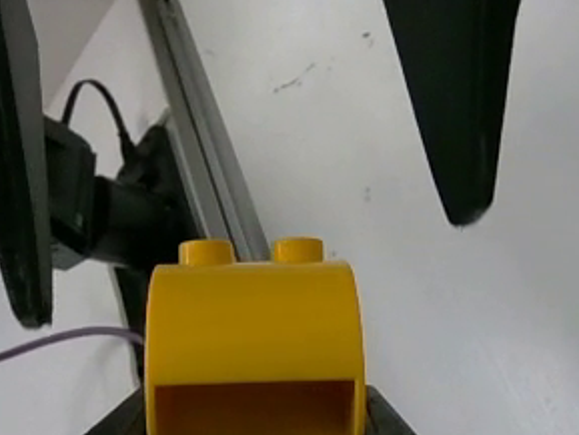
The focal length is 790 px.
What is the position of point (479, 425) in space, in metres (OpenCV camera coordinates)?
(0.090, 0.098, 0.363)

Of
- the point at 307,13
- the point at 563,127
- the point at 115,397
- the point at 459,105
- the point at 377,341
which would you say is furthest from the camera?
the point at 115,397

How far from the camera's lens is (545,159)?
0.376 m

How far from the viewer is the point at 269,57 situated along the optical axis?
577mm

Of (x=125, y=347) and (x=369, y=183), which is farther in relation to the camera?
(x=125, y=347)

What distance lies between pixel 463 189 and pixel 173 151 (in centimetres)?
48.6

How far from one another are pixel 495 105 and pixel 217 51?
502mm

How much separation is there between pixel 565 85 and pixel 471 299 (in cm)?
11.1

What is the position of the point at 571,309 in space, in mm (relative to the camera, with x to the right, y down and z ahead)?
(125, 41, 344)

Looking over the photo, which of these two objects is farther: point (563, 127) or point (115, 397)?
point (115, 397)

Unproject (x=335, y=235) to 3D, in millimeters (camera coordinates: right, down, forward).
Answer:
(28, 12, 474)

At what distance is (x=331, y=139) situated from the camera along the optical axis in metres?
0.501

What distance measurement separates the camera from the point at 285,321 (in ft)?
0.377

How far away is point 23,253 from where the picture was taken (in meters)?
0.139

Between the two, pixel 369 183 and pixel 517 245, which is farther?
pixel 369 183

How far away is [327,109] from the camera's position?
512 millimetres

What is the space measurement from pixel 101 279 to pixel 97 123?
0.522ft

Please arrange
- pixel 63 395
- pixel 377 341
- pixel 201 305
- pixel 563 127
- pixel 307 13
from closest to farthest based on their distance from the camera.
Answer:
pixel 201 305 → pixel 563 127 → pixel 377 341 → pixel 307 13 → pixel 63 395

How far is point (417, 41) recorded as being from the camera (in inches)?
7.13

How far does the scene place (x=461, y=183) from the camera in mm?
165

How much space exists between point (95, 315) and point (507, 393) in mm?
421

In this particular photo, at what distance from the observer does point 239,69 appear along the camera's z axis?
23.83 inches

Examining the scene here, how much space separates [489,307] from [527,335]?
2.6 centimetres
